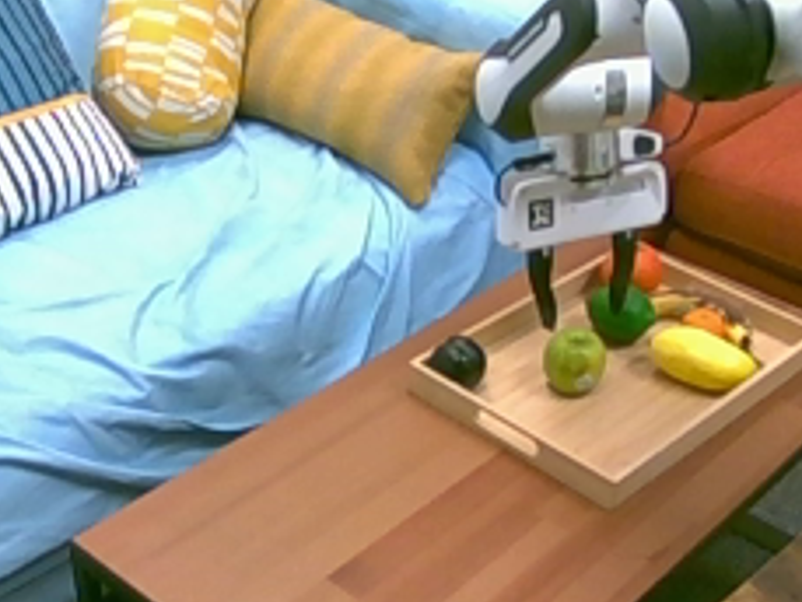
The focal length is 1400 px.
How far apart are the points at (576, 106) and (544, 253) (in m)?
0.20
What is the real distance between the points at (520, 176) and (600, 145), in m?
0.09
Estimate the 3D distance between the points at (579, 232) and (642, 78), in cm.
20.6
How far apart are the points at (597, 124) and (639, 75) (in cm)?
5.9
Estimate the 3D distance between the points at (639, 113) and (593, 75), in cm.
6.3
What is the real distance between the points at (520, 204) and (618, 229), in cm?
12.9
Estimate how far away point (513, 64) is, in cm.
128.2
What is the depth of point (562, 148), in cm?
143.4
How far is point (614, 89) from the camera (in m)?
1.32
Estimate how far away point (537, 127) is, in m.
1.32
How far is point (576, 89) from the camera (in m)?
1.31
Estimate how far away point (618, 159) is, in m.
1.45
